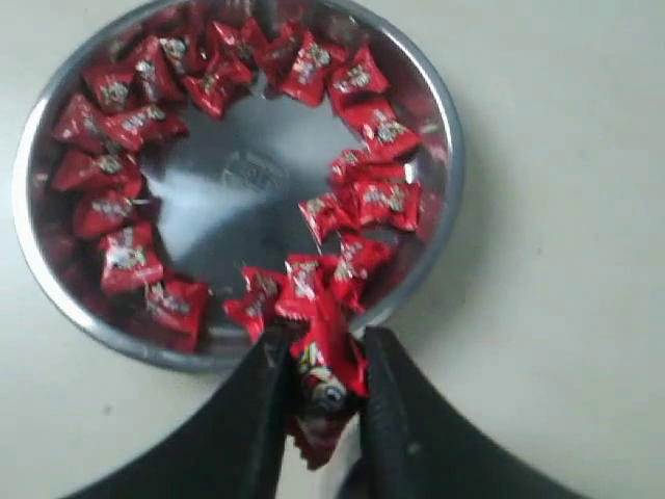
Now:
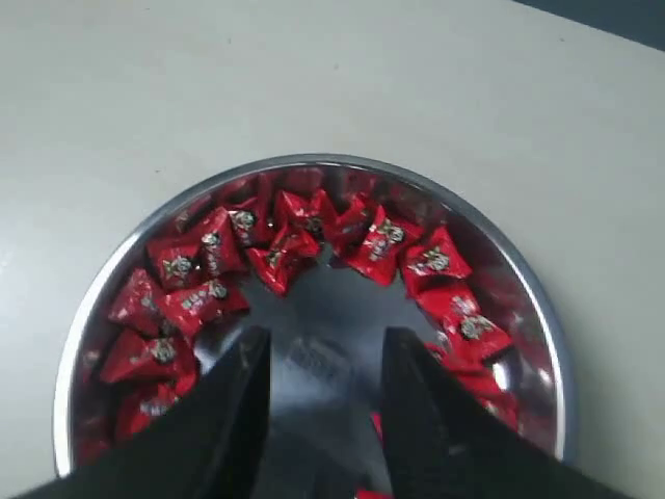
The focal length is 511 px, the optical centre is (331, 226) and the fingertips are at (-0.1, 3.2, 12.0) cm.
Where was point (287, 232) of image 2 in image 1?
[219, 59]
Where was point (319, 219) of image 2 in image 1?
[250, 47]
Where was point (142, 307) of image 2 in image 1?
[85, 128]
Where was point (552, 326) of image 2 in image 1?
[452, 124]
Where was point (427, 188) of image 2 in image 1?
[351, 9]
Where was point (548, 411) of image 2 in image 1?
[442, 188]
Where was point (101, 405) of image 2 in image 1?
[58, 211]
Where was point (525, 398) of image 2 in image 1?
[426, 184]
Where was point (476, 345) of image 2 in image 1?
[390, 146]
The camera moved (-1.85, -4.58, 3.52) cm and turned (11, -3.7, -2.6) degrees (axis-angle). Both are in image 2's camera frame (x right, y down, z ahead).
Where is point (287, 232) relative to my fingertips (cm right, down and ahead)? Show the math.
Match in image 1: (219, 59)
Lens distortion: small
With the camera's turn undone = (219, 59) rotated by (-11, 3.7, 2.6) degrees = (262, 160)
Shift in y = 160 - 232 = -72 px
Pixels from centre = 160 - 226 = -66 px
Depth = (focal length × move down - pixels from centre × move ahead) / shift = (511 × (-4.58) - (-66) × 3.52) / (-72) = (-2340.38 - (-232.32)) / (-72) = -2108.06 / (-72) = 29.3 cm
Right of the camera = (x - centre x) × depth / focal length = (287 - 331) × 29.3 / 511 = -2.5 cm
Down from the camera = (y - centre y) × depth / focal length = (232 - 226) × 29.3 / 511 = 0.3 cm
From the fingertips = (right, down, depth) - fingertips = (-2.5, 0.3, 29.3) - (-0.1, 3.2, 12.0) = (-2.4, -2.9, 17.3) cm
Between the fingers? no
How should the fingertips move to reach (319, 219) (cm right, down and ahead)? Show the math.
Match in image 1: (250, 47)
Lens distortion: small
With the camera's turn undone = (250, 47) rotated by (-11, 3.7, 2.6) degrees = (292, 150)
Shift in y = 150 - 219 = -69 px
Pixels from centre = 150 - 226 = -76 px
Depth = (focal length × move down - pixels from centre × move ahead) / shift = (511 × (-4.58) - (-76) × 3.52) / (-69) = (-2340.38 - (-267.52)) / (-69) = -2072.86 / (-69) = 30.0 cm
Right of the camera = (x - centre x) × depth / focal length = (319 - 331) × 30.0 / 511 = -0.7 cm
Down from the camera = (y - centre y) × depth / focal length = (219 - 226) × 30.0 / 511 = -0.4 cm
From the fingertips = (right, down, depth) - fingertips = (-0.7, -0.4, 30.0) - (-0.1, 3.2, 12.0) = (-0.6, -3.6, 18.0) cm
Between the fingers? no
